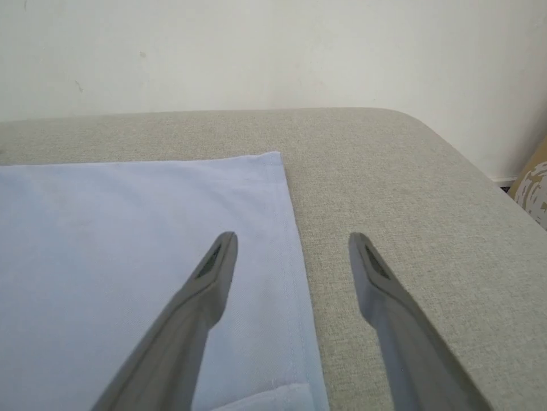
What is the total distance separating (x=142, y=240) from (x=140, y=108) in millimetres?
429

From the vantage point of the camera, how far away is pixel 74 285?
18.5cm

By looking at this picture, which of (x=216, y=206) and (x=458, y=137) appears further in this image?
(x=458, y=137)

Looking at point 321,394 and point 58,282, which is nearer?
point 321,394

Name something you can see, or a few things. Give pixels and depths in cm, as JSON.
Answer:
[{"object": "hem", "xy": [290, 256], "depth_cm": 20.1}]

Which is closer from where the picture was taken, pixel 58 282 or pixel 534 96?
pixel 58 282

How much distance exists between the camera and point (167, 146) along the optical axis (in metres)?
0.312

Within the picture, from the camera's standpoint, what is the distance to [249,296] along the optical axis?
0.591ft

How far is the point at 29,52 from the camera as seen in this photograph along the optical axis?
1.526 ft

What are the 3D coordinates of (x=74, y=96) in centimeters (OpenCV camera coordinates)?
(-35.9, -19.8, 52.2)

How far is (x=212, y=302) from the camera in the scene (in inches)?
3.24

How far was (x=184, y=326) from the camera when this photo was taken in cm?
7.0

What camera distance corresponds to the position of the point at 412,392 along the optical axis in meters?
0.058

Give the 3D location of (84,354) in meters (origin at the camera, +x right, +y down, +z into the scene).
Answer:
(-0.103, 0.081, 0.157)

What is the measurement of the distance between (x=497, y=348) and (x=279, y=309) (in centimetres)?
13.8

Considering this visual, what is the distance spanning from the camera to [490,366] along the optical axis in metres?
0.154

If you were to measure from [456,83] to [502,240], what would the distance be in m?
0.469

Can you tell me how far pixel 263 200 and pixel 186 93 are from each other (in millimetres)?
389
